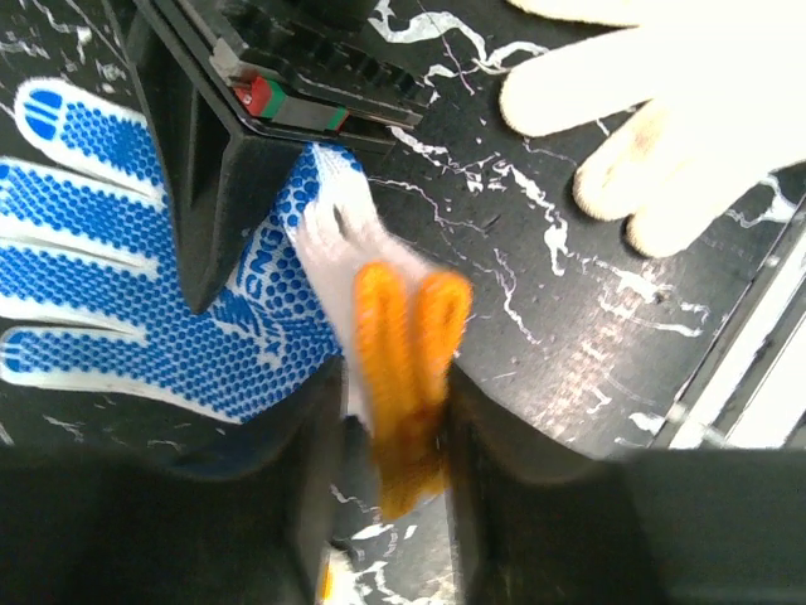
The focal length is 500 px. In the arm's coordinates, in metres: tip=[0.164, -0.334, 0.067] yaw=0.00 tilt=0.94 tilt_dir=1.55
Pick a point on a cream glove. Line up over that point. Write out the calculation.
Cream glove: at (714, 63)
Going straight down, the gripper lands at: (390, 368)
Offset right in the picture ~ 0.131 m
Offset up in the picture ~ 0.121 m
Picture right, in the arm's axes = (cos(yaw), sin(yaw)) = (cos(0.00), sin(0.00)) = (1.000, 0.000)
Picture up, in the arm's axes = (-sin(yaw), cos(yaw)) = (0.000, 1.000)
Move = offset right * picture right + offset up * picture up = 0.131 * (1.000, 0.000) + 0.121 * (0.000, 1.000) = (0.131, 0.121) m
Target = tip + move = (0.164, -0.334) + (0.131, 0.121) = (0.295, -0.213) m
Distance to move = sqrt(0.131**2 + 0.121**2) = 0.178 m
Lined up before the move (within 0.02 m)? 0.178 >= 0.02, so no
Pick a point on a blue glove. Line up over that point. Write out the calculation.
Blue glove: at (88, 265)
Going straight down, the gripper lands at: (390, 368)
Offset right in the picture ~ -0.119 m
Offset up in the picture ~ 0.038 m
Picture right, in the arm's axes = (cos(yaw), sin(yaw)) = (cos(0.00), sin(0.00)) = (1.000, 0.000)
Picture up, in the arm's axes = (-sin(yaw), cos(yaw)) = (0.000, 1.000)
Move = offset right * picture right + offset up * picture up = -0.119 * (1.000, 0.000) + 0.038 * (0.000, 1.000) = (-0.119, 0.038) m
Target = tip + move = (0.164, -0.334) + (-0.119, 0.038) = (0.045, -0.296) m
Distance to move = sqrt((-0.119)**2 + 0.038**2) = 0.125 m
Lined up before the move (within 0.02 m)? 0.125 >= 0.02, so no
